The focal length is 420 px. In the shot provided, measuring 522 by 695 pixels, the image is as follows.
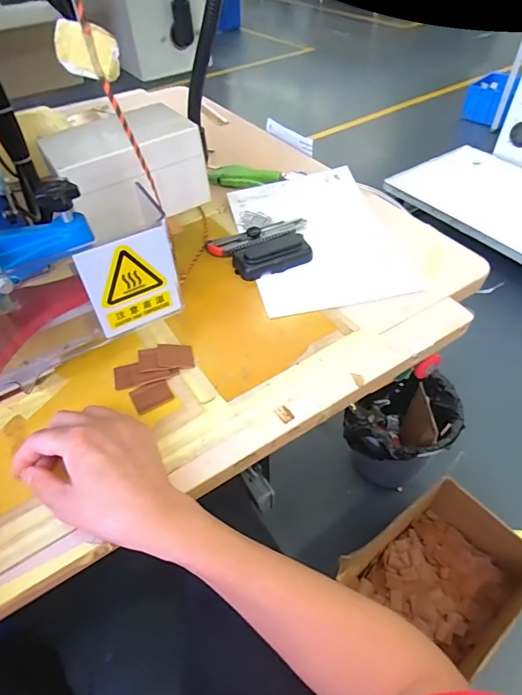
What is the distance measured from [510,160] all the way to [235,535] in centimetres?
244.9

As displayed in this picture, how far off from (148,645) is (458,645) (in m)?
0.686

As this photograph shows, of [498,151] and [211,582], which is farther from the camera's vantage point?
[498,151]

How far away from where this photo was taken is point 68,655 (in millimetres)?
865

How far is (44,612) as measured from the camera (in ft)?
2.811

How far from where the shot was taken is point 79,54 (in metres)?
0.303

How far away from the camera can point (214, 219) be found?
0.669m

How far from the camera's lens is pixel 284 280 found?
55.8cm

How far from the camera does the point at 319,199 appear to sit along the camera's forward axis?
2.201 feet

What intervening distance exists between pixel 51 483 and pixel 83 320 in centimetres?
19.9

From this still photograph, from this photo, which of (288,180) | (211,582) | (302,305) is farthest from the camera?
(288,180)

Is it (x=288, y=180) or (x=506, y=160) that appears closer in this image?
(x=288, y=180)

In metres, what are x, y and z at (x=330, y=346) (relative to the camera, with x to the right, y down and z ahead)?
(0.080, -0.001, 0.483)

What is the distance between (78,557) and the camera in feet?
1.124

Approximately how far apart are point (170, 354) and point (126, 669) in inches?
32.98

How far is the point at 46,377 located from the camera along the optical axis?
0.449 meters

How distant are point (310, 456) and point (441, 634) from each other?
50.5cm

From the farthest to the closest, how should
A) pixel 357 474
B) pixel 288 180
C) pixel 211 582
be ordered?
1. pixel 357 474
2. pixel 288 180
3. pixel 211 582

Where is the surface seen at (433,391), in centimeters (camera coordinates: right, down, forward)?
(44.4, 11.4, 107.7)

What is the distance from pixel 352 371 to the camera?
459 millimetres

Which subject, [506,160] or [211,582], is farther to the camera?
[506,160]

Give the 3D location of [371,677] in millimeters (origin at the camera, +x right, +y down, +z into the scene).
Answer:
(83, 248, 314)

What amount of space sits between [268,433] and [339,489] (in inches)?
34.74
